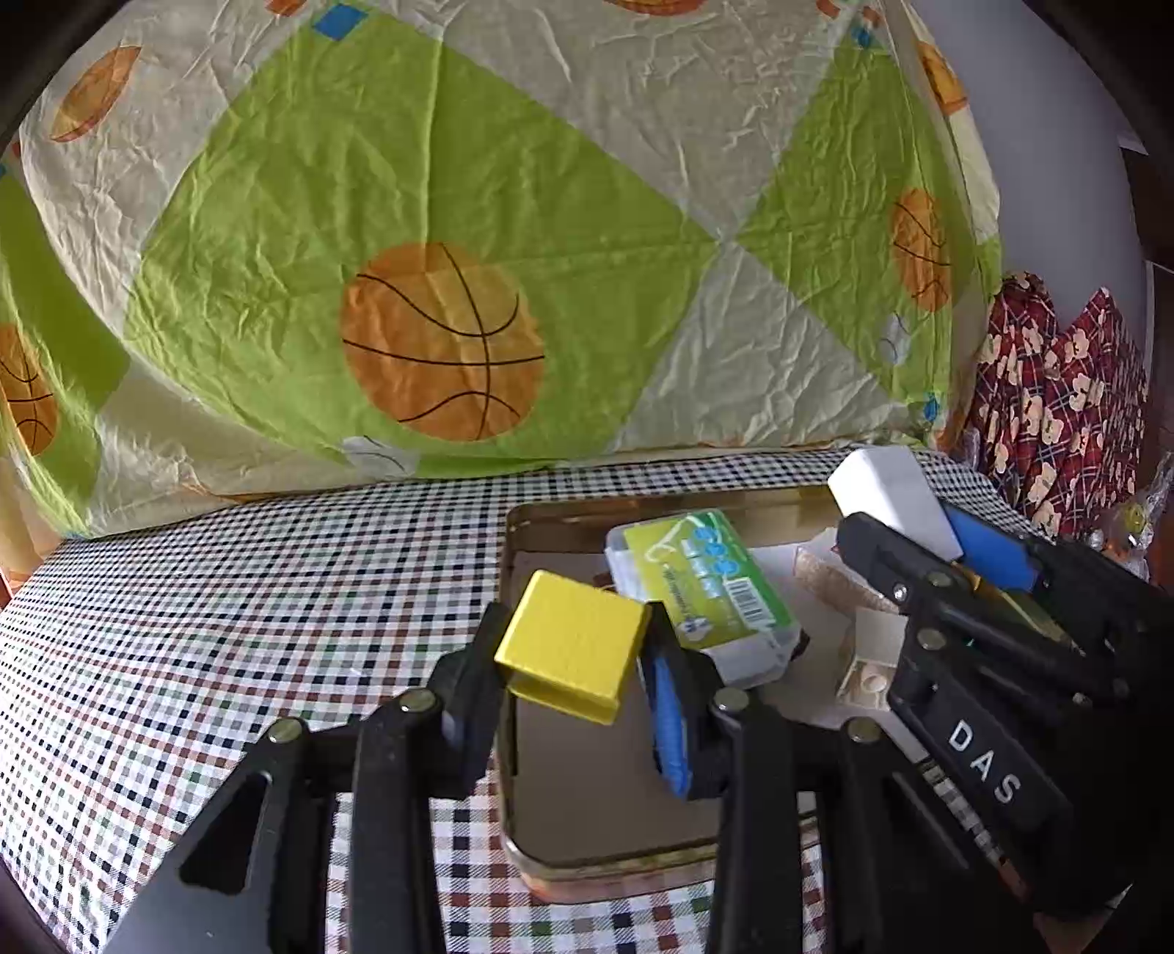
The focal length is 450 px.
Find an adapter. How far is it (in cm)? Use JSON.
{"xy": [892, 496], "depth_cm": 11.8}
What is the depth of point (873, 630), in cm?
17.0
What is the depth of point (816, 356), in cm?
38.7
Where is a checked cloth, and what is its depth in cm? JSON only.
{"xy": [221, 610], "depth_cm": 23.0}
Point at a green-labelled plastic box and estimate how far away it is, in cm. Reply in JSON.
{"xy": [705, 588], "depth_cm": 14.6}
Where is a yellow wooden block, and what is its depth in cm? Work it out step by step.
Pixel: (573, 646)
Endpoints: (508, 626), (633, 668)
Span in the image = sqrt((633 - 508)**2 + (668 - 626)**2) = 132 px
True span ~ 2.8 cm
Distance from the camera = focal length * true span / span in the image = 450 * 2.8 / 132 = 9.5 cm
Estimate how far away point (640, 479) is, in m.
0.40
